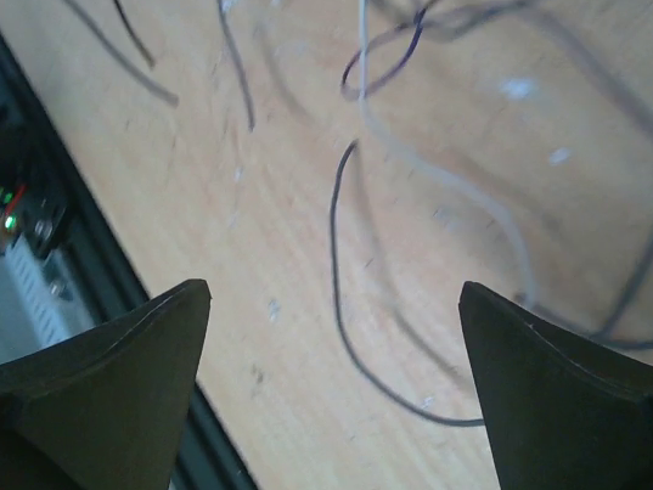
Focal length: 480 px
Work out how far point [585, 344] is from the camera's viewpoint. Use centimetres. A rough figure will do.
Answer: The camera is 9 centimetres from point [585, 344].
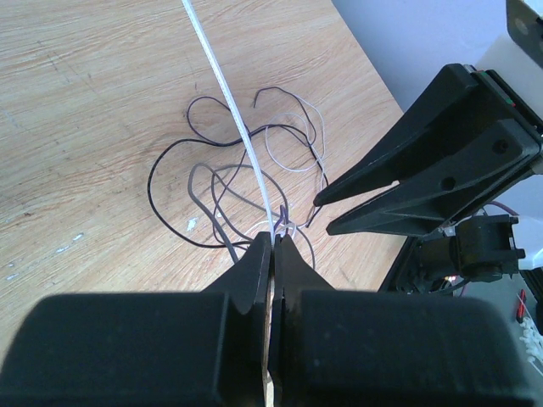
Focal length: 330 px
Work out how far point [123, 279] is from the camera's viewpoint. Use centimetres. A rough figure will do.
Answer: The camera is 30 centimetres from point [123, 279].
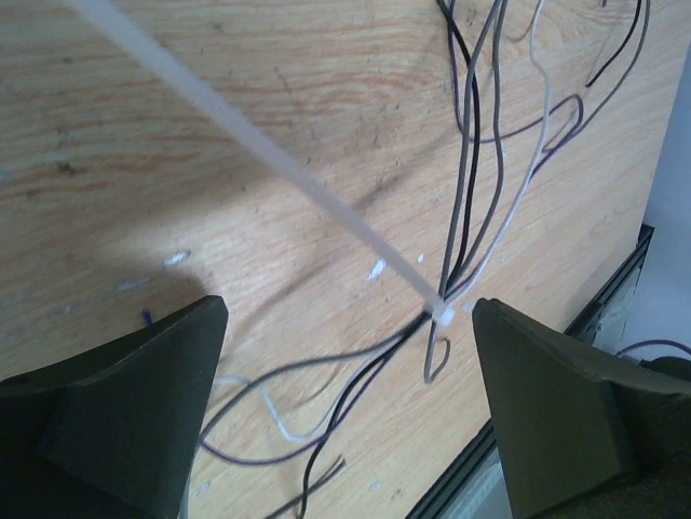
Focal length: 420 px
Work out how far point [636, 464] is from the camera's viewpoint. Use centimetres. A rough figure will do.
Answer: The camera is 6 centimetres from point [636, 464].
